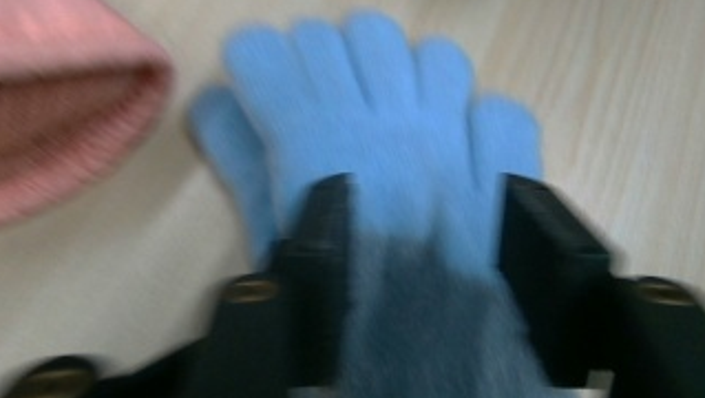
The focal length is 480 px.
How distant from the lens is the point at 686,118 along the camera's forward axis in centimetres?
16.2

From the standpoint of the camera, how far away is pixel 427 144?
121 millimetres

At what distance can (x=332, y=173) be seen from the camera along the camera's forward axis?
10.8 centimetres

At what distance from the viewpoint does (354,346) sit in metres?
0.10

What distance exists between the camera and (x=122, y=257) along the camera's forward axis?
0.13m

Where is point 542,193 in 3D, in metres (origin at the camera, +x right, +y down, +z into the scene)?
(0.036, -0.001, 0.088)

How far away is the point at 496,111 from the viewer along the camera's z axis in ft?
0.44

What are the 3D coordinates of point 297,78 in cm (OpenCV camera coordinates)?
(-1.4, -3.1, 12.3)

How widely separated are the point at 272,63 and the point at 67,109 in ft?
0.16

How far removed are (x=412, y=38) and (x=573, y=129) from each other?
63 millimetres

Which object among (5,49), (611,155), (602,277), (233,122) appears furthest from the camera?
(611,155)

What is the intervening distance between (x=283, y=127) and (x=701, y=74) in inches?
6.29

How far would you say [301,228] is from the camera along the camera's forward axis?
0.08 metres

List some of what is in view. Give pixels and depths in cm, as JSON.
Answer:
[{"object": "blue glove", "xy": [381, 127], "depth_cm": 12.1}]

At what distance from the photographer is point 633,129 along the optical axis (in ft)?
0.52

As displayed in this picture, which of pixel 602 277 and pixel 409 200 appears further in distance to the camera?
pixel 409 200

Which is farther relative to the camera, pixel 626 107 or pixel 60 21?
pixel 626 107

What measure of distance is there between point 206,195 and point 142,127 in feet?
0.08
